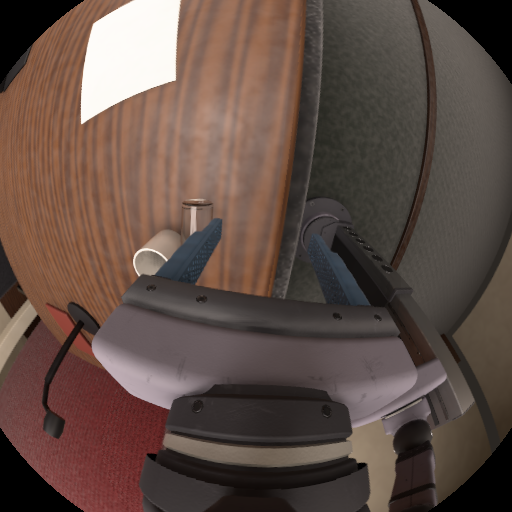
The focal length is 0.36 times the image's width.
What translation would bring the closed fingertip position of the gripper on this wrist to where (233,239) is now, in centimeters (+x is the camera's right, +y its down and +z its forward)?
(-5.9, -1.2, 18.5)

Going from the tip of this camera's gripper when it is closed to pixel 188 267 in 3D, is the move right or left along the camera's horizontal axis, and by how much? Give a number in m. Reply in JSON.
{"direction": "left", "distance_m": 0.054}

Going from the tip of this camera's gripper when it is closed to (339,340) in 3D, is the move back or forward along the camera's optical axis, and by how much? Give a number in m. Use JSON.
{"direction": "back", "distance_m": 0.146}

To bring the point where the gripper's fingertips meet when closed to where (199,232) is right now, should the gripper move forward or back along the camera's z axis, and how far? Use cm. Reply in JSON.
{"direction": "back", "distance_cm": 4.9}

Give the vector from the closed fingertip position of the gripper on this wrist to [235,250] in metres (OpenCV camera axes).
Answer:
(-0.056, 0.011, 0.199)

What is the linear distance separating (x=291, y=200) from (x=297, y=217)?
0.155 feet

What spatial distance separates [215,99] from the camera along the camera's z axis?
0.246 meters

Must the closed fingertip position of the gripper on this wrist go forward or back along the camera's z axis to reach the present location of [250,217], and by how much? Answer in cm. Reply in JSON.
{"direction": "forward", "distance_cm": 16.1}

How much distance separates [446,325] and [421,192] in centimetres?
353.9

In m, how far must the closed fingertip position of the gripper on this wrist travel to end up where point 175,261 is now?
0.117

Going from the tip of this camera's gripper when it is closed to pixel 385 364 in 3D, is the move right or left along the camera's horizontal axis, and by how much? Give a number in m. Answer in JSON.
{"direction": "right", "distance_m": 0.037}

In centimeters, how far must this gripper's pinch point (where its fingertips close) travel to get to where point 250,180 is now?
17.2

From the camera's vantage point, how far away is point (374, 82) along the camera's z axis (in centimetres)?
65.0

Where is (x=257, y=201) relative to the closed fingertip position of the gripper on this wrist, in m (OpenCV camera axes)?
(-0.009, -0.083, 0.144)

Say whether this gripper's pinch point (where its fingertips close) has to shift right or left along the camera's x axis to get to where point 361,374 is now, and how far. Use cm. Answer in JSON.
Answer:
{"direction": "right", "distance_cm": 2.4}

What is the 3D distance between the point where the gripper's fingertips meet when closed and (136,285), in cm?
15.5

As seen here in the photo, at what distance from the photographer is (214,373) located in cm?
4.5

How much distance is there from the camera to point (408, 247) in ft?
4.209

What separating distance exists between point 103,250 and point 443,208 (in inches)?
91.98

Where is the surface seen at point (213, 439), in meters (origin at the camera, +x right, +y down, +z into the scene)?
(-0.010, 0.041, 0.026)
